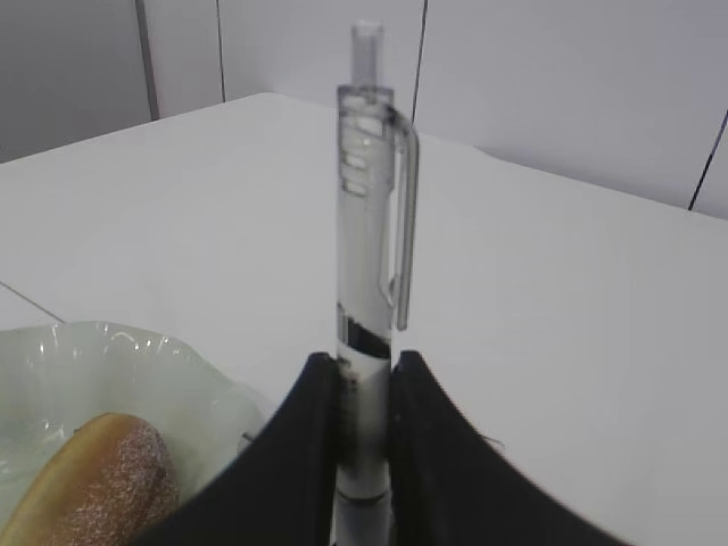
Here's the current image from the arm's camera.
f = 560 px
[request] Tell me how far into the scene the spot at (90, 303) sits, measured from the camera.
[reply] Seen from the camera, the spot at (90, 303) lies at a depth of 0.451 meters.
[request] Give the depth of the spot at (228, 408) relative to the camera.
[reply] The spot at (228, 408) lies at roughly 0.301 meters from the camera.
[request] How far from the camera would you say the spot at (195, 55) is?
[reply] Relative to the camera, the spot at (195, 55) sits at a depth of 1.104 meters.
[request] Which has the lower depth value, the spot at (555, 396) or the spot at (559, 251)?
[reply] Between the spot at (555, 396) and the spot at (559, 251), the lens is nearest to the spot at (555, 396).
[request] I'd like to know the distance between the spot at (555, 396) and the spot at (90, 303).
[reply] From the spot at (555, 396) to the spot at (90, 303) it is 0.363 meters.
[request] Has the spot at (66, 67) got more than 0.5 meters of space between it and the camera? True or false?
[reply] true
[request] how far away is the spot at (195, 55) from the spot at (228, 408)
[reply] Measured point to point, the spot at (228, 408) and the spot at (195, 55) are 0.967 meters apart.
